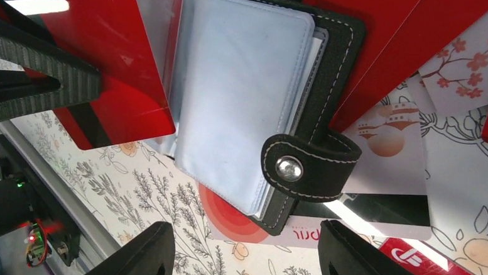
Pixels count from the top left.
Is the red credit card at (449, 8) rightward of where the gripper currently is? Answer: yes
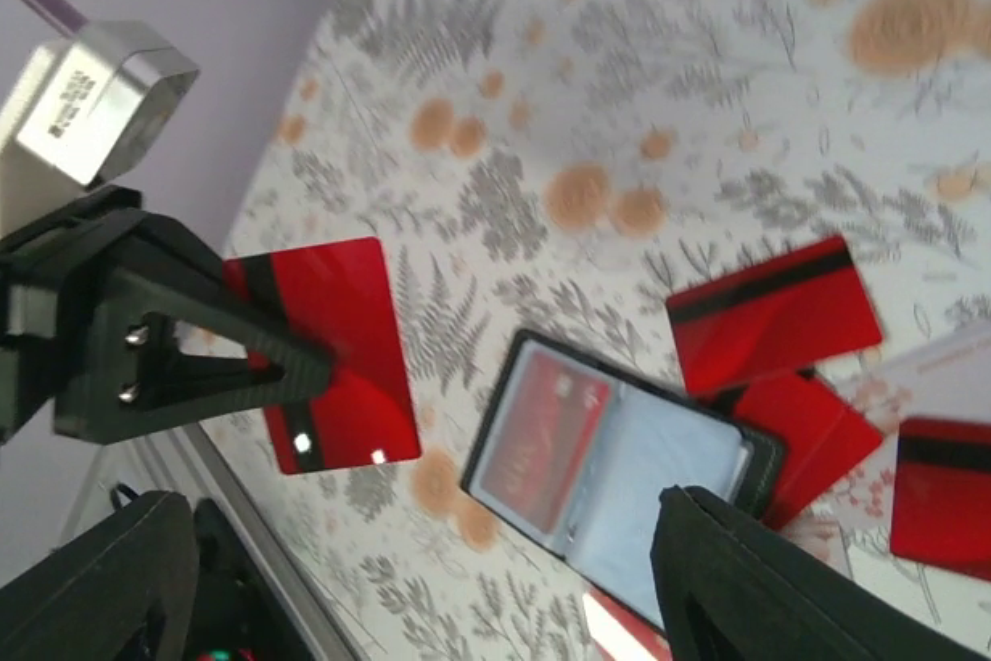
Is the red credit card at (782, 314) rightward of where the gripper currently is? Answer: yes
